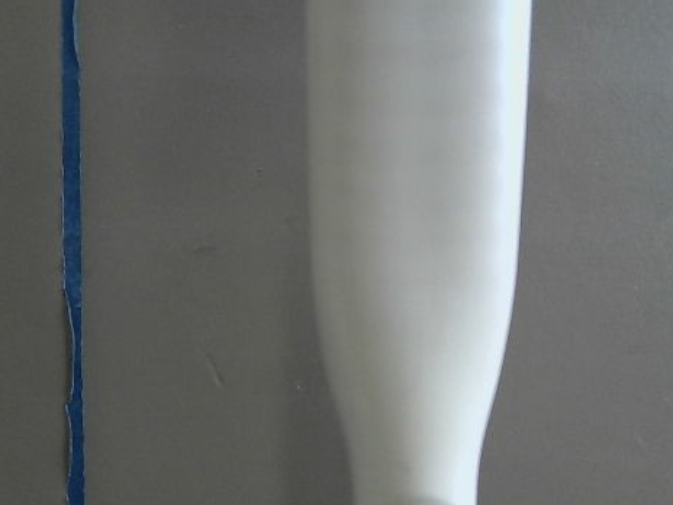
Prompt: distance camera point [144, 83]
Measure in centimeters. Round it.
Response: 36

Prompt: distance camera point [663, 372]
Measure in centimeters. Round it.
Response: 36

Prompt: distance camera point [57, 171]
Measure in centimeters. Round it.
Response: 36

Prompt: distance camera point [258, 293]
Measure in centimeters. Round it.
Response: 36

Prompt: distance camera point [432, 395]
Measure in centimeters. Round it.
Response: 13

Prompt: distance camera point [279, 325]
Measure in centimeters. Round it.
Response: 37

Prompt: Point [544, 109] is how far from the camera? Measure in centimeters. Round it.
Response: 36

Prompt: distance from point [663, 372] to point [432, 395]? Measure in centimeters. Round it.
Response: 29

